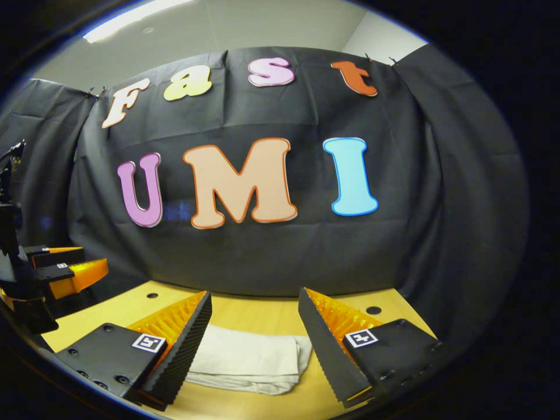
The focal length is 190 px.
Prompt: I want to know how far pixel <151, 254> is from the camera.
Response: 68.2 cm

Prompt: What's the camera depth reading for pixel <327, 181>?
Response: 62.1 cm

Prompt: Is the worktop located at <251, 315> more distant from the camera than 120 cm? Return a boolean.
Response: false

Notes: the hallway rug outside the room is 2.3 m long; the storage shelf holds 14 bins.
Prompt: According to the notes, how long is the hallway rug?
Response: 2.3 m

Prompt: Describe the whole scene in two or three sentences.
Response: A fisheye view shows a light wooden table with a folded pale cloth on it, between two black and orange gripper fingers. Behind the table hangs a black curtain decorated with large colourful letters reading "Fast UMI". Another gripper with orange fingers is partly visible at the left.

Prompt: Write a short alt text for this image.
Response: A gripper's view of a folded pale cloth on a wooden table before a black curtain with colourful letters.

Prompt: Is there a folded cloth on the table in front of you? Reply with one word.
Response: Yes

